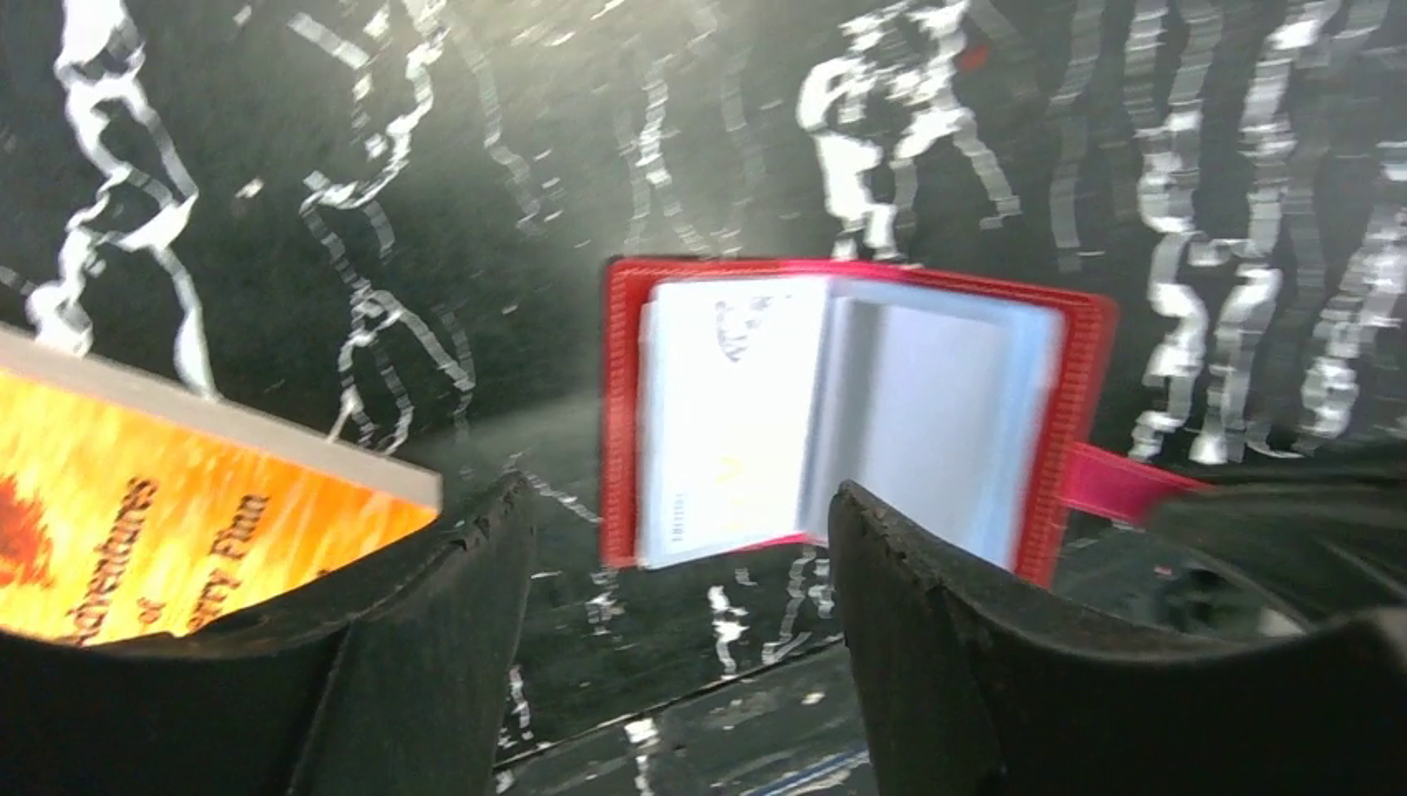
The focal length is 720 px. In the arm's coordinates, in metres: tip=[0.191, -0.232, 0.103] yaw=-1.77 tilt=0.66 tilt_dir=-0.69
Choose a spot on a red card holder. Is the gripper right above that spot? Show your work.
Red card holder: at (632, 274)
Spot straight below the gripper: (590, 384)
Gap right in the image ~ 0.014 m
Gap up in the image ~ 0.033 m
Image right, in the arm's axes = (cos(yaw), sin(yaw)) = (cos(-1.77), sin(-1.77)) = (-0.198, -0.980)
Image up, in the arm's axes = (-sin(yaw), cos(yaw)) = (0.980, -0.198)
Move = gap right * image right + gap up * image up = 0.014 * (-0.198, -0.980) + 0.033 * (0.980, -0.198) = (0.030, -0.020) m
Goal = tip + move = (0.191, -0.232) + (0.030, -0.020) = (0.221, -0.252) m
Length of the move = sqrt(0.030**2 + (-0.020)**2) = 0.036 m
Lined up (within 0.02 m)? 0.036 >= 0.02, so no
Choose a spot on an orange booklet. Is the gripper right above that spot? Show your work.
Orange booklet: at (183, 504)
Spot straight below the gripper: (590, 384)
Gap right in the image ~ -0.109 m
Gap up in the image ~ -0.017 m
Image right, in the arm's axes = (cos(yaw), sin(yaw)) = (cos(-1.77), sin(-1.77)) = (-0.198, -0.980)
Image up, in the arm's axes = (-sin(yaw), cos(yaw)) = (0.980, -0.198)
Move = gap right * image right + gap up * image up = -0.109 * (-0.198, -0.980) + (-0.017) * (0.980, -0.198) = (0.005, 0.110) m
Goal = tip + move = (0.191, -0.232) + (0.005, 0.110) = (0.196, -0.122) m
Length of the move = sqrt(0.005**2 + 0.110**2) = 0.110 m
Lined up (within 0.02 m)? 0.110 >= 0.02, so no
